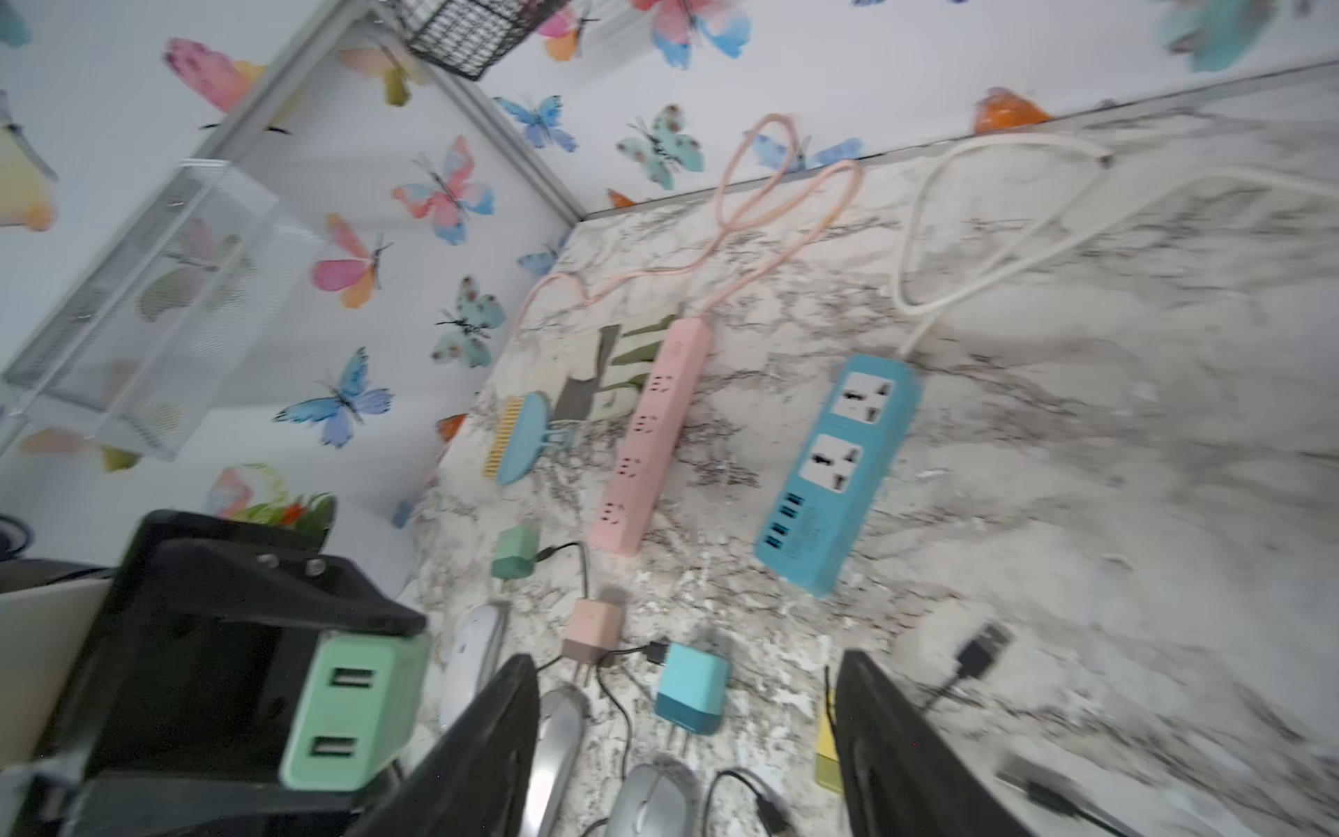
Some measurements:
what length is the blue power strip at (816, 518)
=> 15.8 centimetres
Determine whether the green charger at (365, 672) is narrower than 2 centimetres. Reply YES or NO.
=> NO
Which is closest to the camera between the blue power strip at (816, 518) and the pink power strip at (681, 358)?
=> The blue power strip
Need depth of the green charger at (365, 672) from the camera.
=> 14.3 centimetres
